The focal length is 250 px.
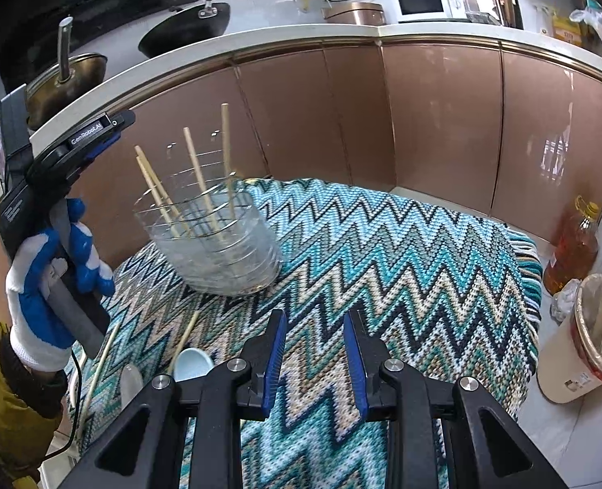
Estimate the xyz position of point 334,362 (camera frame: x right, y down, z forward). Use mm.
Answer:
(27, 98, 193)

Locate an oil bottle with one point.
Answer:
(573, 244)

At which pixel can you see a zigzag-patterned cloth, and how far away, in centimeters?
(370, 260), 27.2 centimeters

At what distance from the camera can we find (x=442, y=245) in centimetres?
25.8

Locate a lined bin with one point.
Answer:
[587, 338]

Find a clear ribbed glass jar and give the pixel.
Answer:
(217, 244)

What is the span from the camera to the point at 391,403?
60 mm

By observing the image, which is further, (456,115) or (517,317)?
(456,115)

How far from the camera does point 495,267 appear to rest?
0.689ft

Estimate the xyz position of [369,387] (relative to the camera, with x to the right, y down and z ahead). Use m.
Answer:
(0.021, 0.044, 0.067)

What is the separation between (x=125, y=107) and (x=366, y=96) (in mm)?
735

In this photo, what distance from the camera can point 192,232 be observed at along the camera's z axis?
22.2 cm

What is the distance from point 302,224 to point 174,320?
0.218 meters

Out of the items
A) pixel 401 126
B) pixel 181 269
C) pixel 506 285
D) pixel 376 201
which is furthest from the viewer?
pixel 401 126

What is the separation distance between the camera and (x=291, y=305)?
0.253 meters

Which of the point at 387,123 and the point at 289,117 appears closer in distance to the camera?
the point at 289,117

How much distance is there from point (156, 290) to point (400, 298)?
33.1 cm

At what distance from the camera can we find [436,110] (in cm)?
70.8

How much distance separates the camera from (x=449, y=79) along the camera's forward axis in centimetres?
59.3

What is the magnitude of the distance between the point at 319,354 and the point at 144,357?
21.2cm

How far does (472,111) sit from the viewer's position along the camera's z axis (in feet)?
1.985
